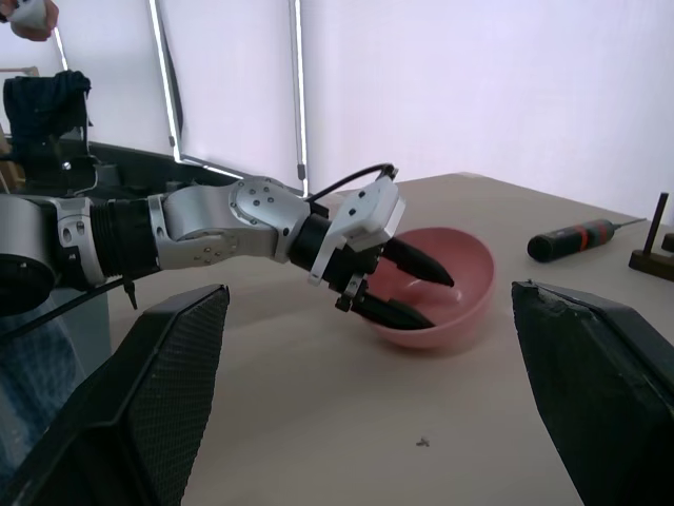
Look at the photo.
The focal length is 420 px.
Pixel (48, 217) has a depth from the camera of 30.1 centimeters.
The scene depth at pixel (145, 327) is 7.3 centimeters.
The photo places pixel (184, 258) at a depth of 33.1 centimeters.
